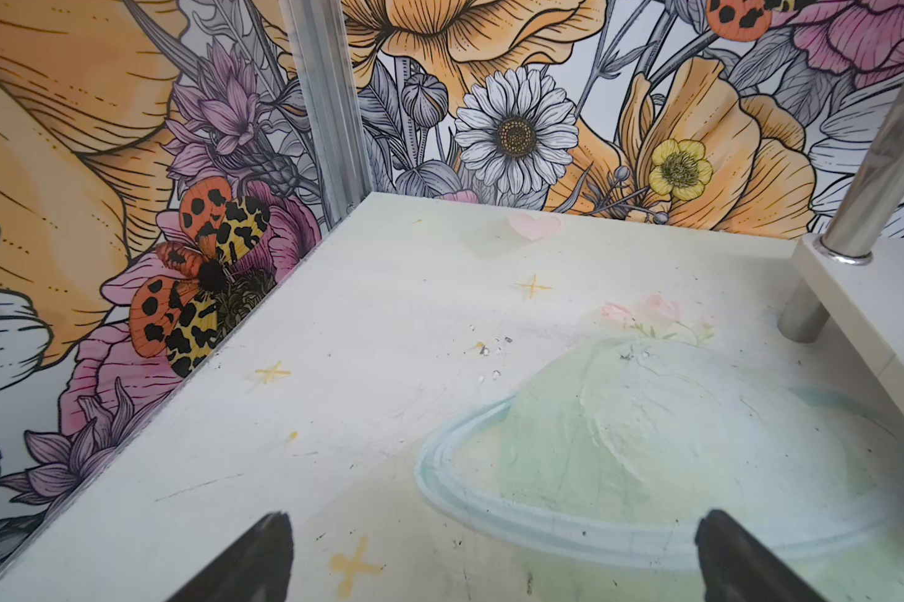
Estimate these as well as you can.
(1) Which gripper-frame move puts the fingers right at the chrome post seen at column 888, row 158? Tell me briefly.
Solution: The move is 20.4 cm right, 5.3 cm up and 16.3 cm forward.
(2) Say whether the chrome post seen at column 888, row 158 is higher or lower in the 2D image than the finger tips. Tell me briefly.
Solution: In the 2D image, the chrome post seen at column 888, row 158 appears higher than the finger tips.
